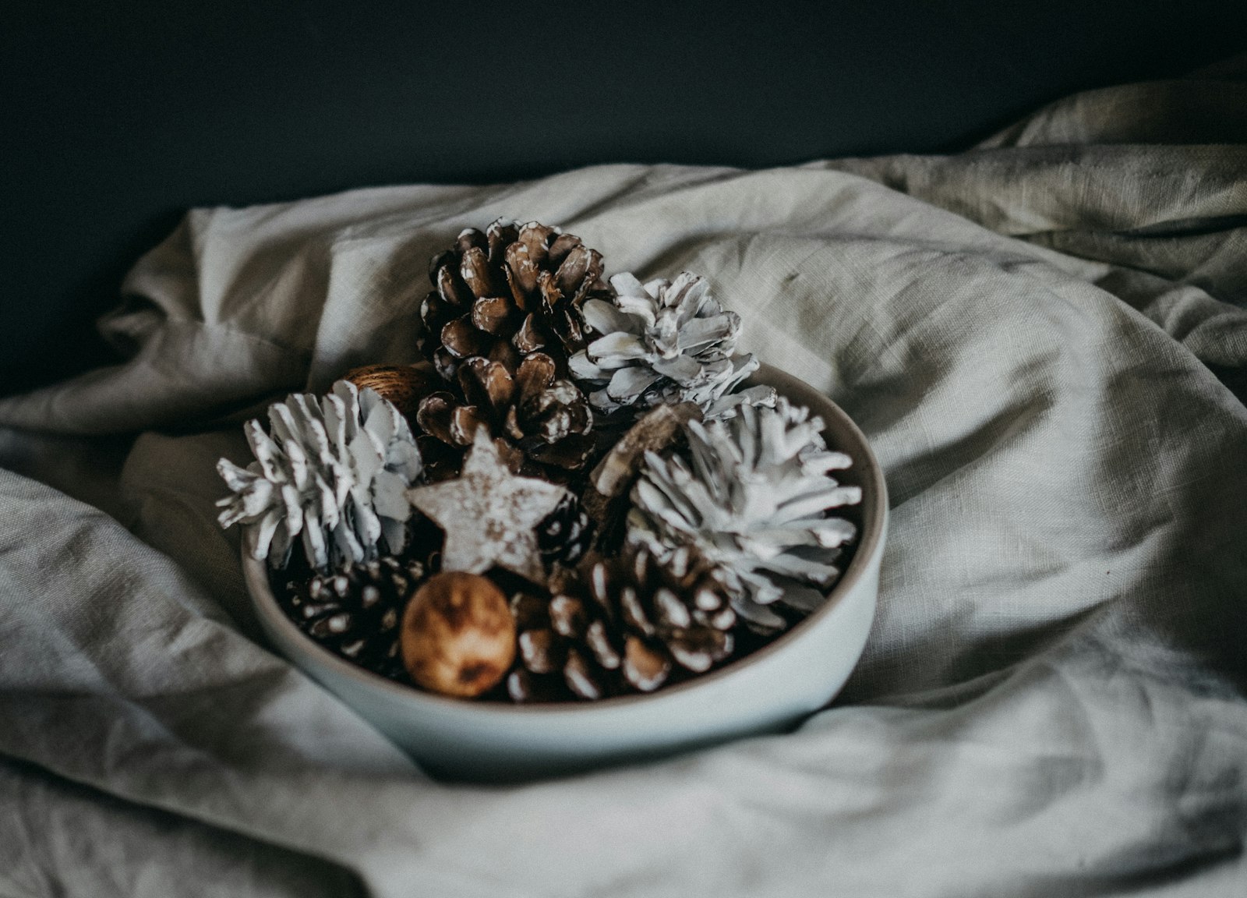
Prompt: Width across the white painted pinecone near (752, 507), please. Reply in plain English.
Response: It's about 2.9 inches across.

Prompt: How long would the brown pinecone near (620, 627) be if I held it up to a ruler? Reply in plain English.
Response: Roughly 2.6 inches.

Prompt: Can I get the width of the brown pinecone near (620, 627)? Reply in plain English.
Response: Roughly 1.7 inches.

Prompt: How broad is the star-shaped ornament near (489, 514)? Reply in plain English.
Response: Around 1.8 inches, I'd say.

